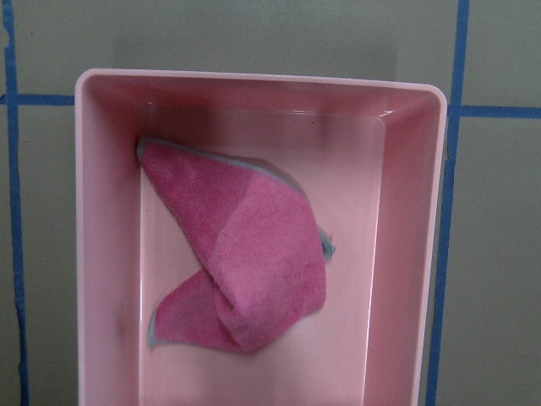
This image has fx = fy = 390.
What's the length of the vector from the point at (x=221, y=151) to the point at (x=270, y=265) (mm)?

Approx. 115 mm

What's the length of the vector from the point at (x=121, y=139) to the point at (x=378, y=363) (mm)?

Approx. 298 mm

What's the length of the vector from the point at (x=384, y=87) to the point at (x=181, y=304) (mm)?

Approx. 257 mm

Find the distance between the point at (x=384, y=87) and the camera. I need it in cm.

Approx. 25.9 cm

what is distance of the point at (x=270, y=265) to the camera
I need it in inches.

Approx. 13.1 in

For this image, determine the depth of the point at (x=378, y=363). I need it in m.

Approx. 0.355 m

